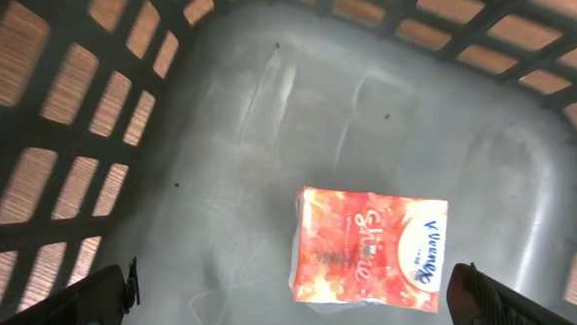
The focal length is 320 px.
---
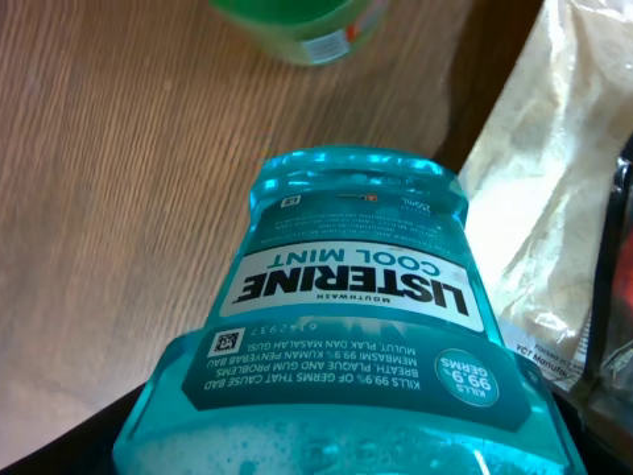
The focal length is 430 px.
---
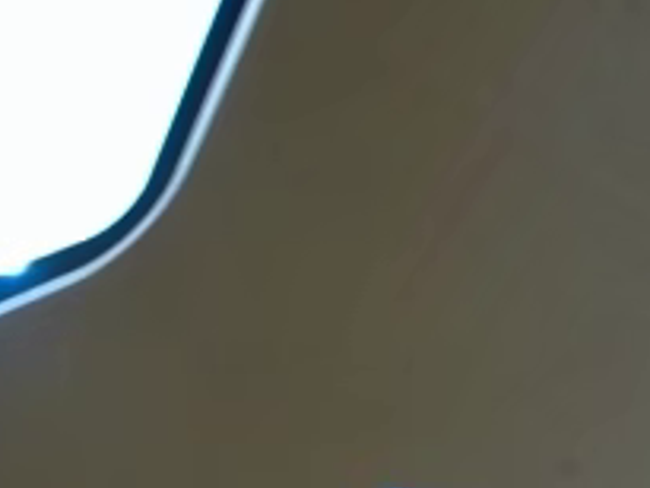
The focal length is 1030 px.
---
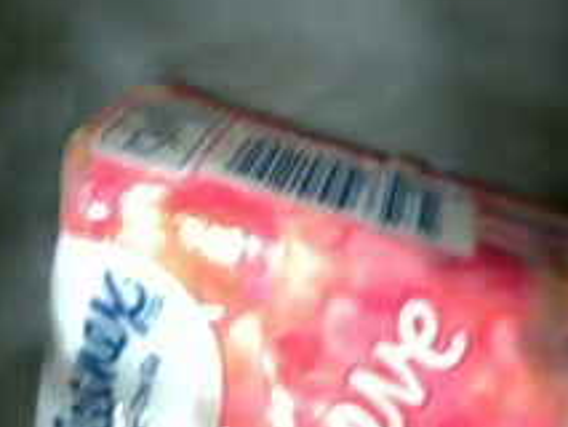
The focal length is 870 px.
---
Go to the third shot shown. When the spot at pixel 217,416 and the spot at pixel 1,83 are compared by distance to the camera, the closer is the spot at pixel 1,83.
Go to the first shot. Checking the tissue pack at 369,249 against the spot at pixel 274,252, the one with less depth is the tissue pack at 369,249.
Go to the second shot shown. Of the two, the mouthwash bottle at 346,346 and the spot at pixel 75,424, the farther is the spot at pixel 75,424.
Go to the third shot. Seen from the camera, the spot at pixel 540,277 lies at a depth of 24.1cm.
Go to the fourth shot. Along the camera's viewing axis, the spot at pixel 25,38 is 11.9cm out.
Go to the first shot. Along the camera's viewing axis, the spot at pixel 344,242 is 14.5cm out.
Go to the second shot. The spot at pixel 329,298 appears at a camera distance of 7.7cm.
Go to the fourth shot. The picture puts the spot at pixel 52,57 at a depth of 12.1cm.
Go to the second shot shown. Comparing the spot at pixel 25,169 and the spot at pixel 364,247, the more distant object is the spot at pixel 25,169.
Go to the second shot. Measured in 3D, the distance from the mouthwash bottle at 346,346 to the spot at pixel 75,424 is 23.7cm.
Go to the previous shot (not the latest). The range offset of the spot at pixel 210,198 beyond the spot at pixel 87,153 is 11.4cm.
